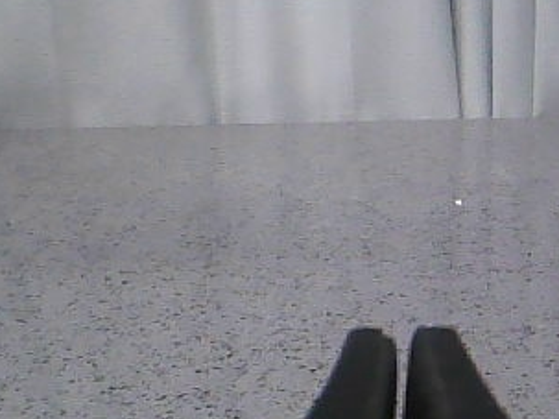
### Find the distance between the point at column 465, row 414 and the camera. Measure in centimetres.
The distance between the lens and the point at column 465, row 414 is 9.0 centimetres.

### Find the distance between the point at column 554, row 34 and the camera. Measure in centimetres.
The distance between the lens and the point at column 554, row 34 is 68.3 centimetres.

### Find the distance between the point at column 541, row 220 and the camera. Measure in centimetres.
The distance between the lens and the point at column 541, row 220 is 49.7 centimetres.

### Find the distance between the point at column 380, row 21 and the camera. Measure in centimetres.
The distance between the lens and the point at column 380, row 21 is 70.2 centimetres.

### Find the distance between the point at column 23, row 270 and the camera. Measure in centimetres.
The distance between the lens and the point at column 23, row 270 is 48.5 centimetres.

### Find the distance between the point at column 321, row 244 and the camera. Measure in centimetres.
The distance between the lens and the point at column 321, row 244 is 48.9 centimetres.

